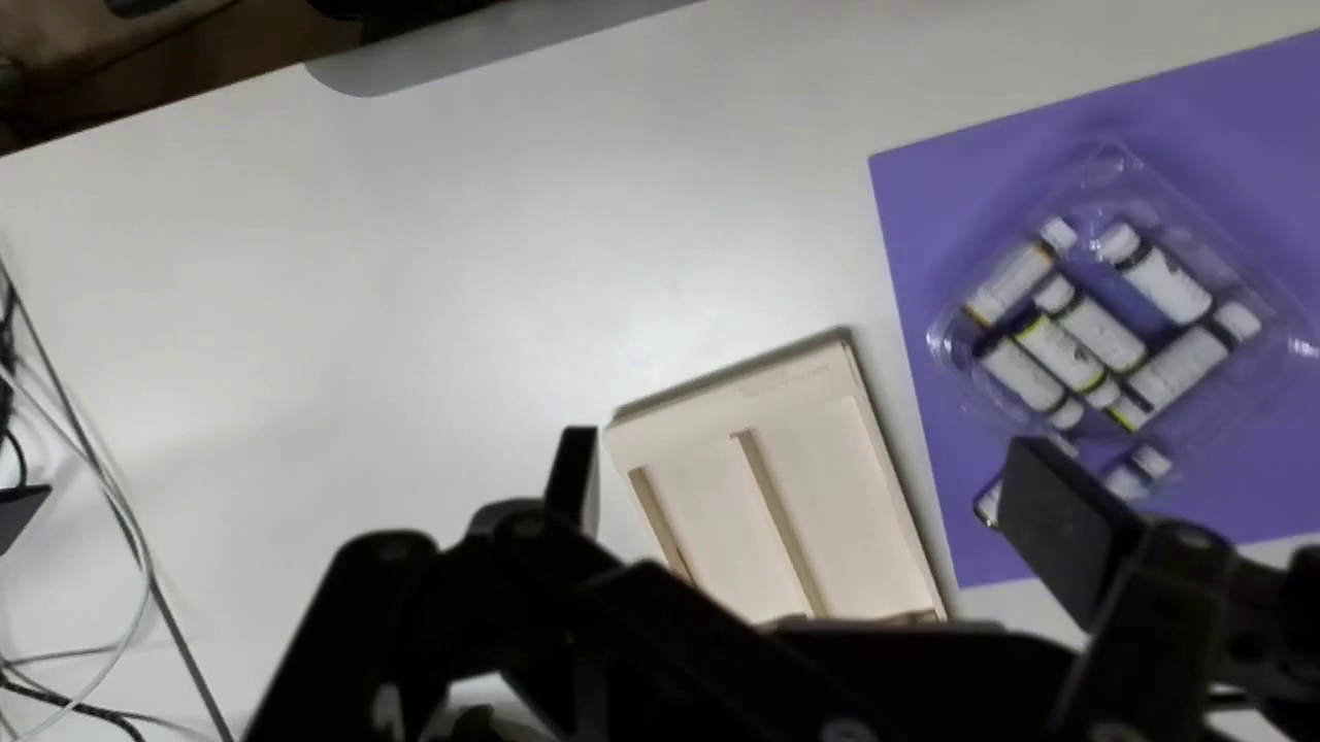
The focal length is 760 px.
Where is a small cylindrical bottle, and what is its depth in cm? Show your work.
Position in the image: (1157, 276)
Opposite edges: (1106, 231), (1201, 316)
Size in the image = sqrt((1201 - 1106)^2 + (316 - 231)^2) = 127 px
Actual size: about 7.7 cm
Distance = focal length * actual size / size in the image = 760 * 7.7 / 127 = 46.1 cm
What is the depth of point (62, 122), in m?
1.38
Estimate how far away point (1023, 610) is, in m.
0.57
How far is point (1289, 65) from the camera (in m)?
0.44
